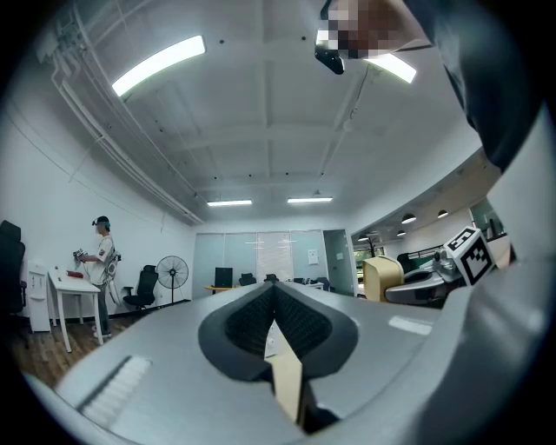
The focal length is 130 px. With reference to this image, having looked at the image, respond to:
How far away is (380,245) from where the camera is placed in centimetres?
417.6

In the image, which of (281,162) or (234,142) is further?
(281,162)

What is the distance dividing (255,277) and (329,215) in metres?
3.451

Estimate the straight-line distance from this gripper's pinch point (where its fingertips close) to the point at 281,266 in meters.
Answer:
4.209

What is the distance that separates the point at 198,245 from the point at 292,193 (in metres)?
3.883

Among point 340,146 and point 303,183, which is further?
point 303,183

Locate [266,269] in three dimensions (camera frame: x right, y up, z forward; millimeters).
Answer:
(-302, -1561, 4020)

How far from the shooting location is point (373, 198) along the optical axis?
3299mm

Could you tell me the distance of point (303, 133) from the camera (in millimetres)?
2589

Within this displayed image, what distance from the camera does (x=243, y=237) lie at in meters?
4.420

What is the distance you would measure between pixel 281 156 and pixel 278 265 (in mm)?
3251

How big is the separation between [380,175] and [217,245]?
5573 millimetres

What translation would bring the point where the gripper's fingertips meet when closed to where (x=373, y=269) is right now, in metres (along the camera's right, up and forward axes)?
(0.185, -0.042, 0.102)

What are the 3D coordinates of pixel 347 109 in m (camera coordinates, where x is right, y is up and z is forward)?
(1.447, 2.280, 1.960)

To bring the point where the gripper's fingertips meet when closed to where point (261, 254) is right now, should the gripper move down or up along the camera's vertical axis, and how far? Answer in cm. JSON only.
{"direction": "down", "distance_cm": 104.0}

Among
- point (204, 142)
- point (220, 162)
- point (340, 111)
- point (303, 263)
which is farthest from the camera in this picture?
point (303, 263)

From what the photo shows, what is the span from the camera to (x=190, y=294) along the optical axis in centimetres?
365.6

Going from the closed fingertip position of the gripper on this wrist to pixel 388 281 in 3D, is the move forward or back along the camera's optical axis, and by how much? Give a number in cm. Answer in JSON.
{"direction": "forward", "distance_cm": 6.5}

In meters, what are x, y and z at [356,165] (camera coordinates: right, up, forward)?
(2.443, 1.686, 3.398)

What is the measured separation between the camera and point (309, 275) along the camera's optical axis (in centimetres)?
396.6

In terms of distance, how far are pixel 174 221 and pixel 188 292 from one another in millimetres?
2424

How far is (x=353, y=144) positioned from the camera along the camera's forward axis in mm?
2750

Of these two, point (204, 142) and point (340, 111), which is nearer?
point (340, 111)

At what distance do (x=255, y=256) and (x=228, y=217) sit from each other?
5.827ft

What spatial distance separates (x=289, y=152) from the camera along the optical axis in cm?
309.9

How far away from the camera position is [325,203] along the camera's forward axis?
4.965 m

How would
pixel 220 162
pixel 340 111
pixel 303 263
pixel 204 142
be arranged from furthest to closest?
pixel 303 263, pixel 220 162, pixel 204 142, pixel 340 111
